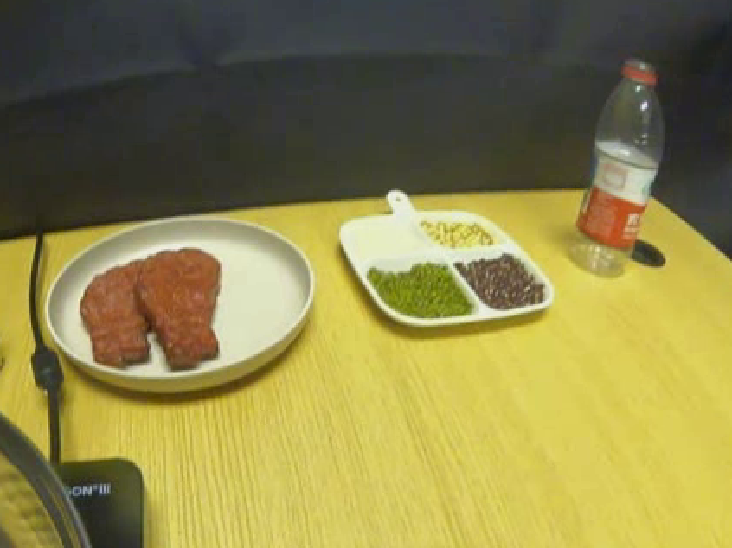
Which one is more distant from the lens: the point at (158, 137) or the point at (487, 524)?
Comparing the point at (158, 137) with the point at (487, 524), the object at greater depth is the point at (158, 137).

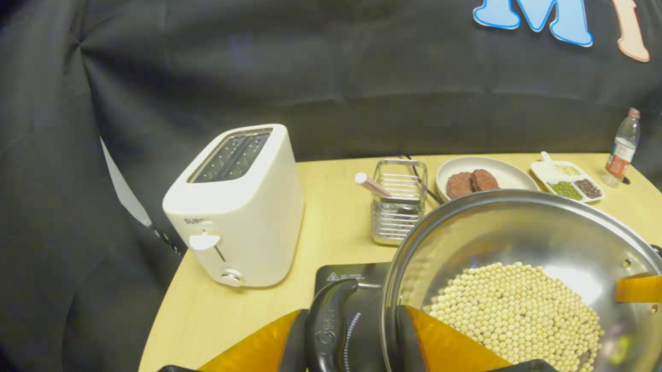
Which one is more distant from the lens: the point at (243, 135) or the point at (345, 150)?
Comparing the point at (243, 135) with the point at (345, 150), the object at greater depth is the point at (345, 150).

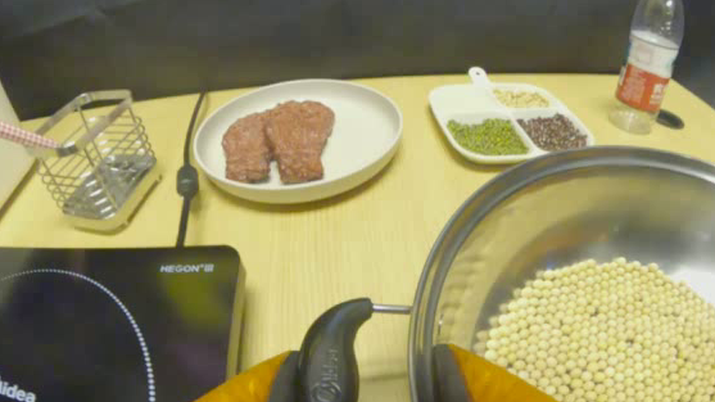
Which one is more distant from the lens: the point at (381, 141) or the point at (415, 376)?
Comparing the point at (381, 141) with the point at (415, 376), the object at greater depth is the point at (381, 141).

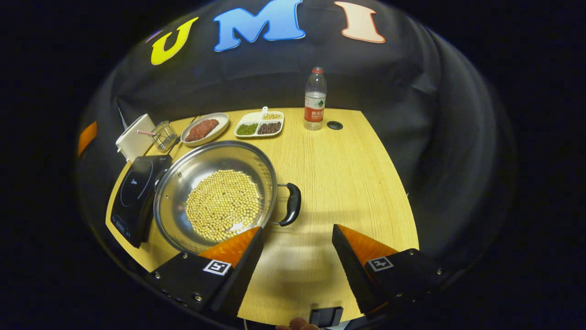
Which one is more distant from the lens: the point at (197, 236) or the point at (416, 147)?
Comparing the point at (197, 236) with the point at (416, 147), the object at greater depth is the point at (416, 147).

